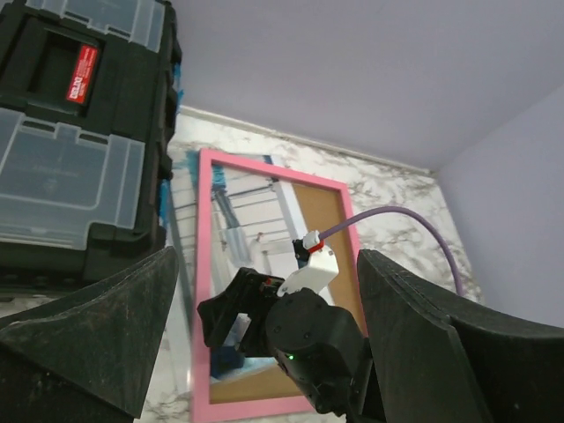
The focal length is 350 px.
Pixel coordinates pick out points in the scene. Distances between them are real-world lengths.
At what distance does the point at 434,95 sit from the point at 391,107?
9.4 cm

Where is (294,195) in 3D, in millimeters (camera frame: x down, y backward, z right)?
(-43, -722, 22)

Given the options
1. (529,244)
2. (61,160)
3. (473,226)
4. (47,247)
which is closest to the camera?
(47,247)

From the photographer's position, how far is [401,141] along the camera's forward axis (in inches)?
35.48

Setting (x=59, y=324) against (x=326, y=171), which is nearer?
(x=59, y=324)

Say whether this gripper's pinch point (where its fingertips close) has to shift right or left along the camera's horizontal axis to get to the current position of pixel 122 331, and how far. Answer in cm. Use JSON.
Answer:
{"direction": "left", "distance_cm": 4.0}

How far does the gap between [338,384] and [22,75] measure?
16.37 inches

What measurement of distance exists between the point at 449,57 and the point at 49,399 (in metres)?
0.790

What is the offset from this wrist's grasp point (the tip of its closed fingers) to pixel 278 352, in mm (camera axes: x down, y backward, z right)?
(94, -136, 2)

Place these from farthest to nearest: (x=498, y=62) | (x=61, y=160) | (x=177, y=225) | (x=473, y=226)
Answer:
(x=473, y=226) > (x=498, y=62) > (x=177, y=225) > (x=61, y=160)

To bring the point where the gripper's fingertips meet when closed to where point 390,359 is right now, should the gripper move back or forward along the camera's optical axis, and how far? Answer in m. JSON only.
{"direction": "back", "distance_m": 0.042}

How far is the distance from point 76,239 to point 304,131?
611 millimetres

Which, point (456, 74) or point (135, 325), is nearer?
point (135, 325)

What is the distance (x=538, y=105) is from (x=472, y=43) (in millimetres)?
324

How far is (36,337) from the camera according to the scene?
6.4 centimetres

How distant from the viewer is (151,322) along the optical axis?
0.389ft

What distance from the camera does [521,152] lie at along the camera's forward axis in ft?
2.805

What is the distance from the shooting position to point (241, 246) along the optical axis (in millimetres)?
602

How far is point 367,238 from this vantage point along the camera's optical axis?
0.769 metres

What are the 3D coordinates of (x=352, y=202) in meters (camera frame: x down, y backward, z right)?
(-0.031, -0.804, 0.160)

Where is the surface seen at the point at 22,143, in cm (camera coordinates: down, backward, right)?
(-6.4, -30.1, -23.1)

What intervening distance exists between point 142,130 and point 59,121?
0.076 m

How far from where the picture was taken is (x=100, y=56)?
39.2cm

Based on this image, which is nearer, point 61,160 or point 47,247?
point 47,247

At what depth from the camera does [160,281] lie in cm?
12.8

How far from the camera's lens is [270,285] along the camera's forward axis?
15.15 inches

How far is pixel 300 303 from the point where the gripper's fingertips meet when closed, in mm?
165
